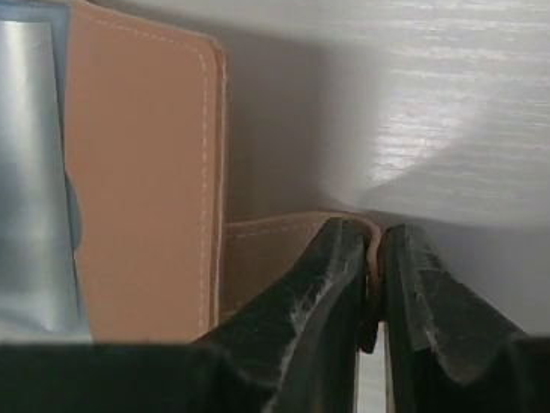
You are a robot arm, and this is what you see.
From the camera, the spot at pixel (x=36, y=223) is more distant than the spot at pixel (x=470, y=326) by 4.3 inches.
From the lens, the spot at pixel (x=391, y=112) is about 5.6 inches away.
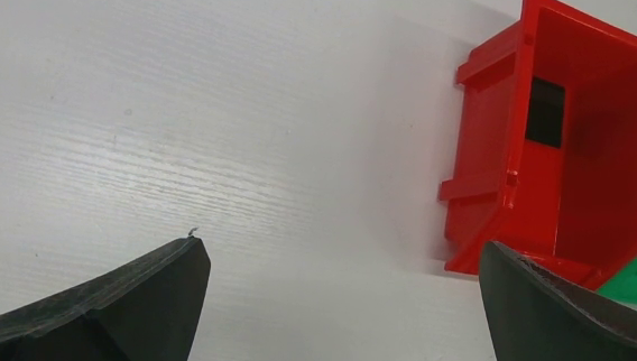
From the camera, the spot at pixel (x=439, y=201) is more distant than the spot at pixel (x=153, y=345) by 9.1 inches.
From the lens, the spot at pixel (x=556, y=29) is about 12.6 inches away.
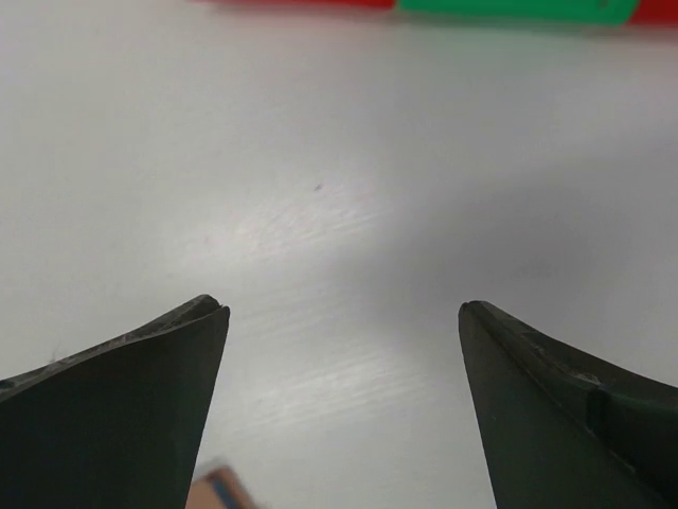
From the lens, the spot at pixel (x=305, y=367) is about 11.7 inches away.
